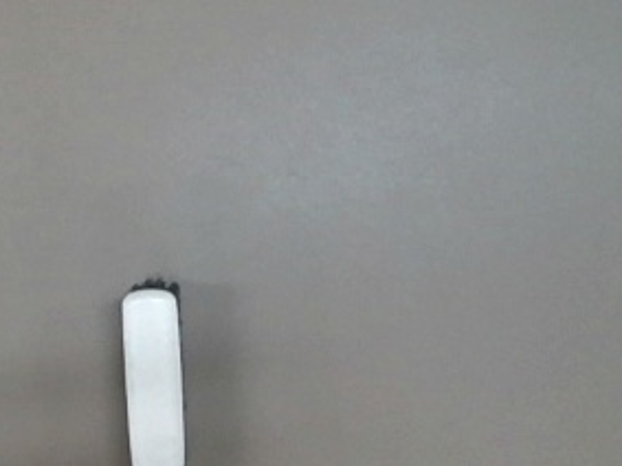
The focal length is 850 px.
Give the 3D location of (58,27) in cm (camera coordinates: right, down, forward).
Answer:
(-18.5, -15.1, 61.0)

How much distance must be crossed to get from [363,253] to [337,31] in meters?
0.160

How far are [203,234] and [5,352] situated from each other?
6.84 inches

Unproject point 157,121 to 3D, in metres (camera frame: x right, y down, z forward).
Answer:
(-0.113, -0.081, 0.617)

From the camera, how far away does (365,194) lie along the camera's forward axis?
2.072ft

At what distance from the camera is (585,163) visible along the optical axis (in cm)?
64.6

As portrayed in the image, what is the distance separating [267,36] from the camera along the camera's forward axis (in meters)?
0.624

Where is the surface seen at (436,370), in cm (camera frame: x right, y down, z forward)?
(8.9, 10.1, 63.8)

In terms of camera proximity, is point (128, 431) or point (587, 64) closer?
point (128, 431)

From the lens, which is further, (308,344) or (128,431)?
(308,344)

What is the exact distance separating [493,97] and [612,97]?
0.270ft

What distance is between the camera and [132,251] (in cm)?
61.6

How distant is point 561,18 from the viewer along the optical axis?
2.108ft

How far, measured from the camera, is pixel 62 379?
0.613 meters

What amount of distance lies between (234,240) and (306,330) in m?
0.085

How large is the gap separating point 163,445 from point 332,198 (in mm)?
214

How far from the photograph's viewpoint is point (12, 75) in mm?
607

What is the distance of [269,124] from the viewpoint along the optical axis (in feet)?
2.050

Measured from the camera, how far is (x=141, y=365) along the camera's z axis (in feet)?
1.878

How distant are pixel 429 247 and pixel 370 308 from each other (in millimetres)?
61
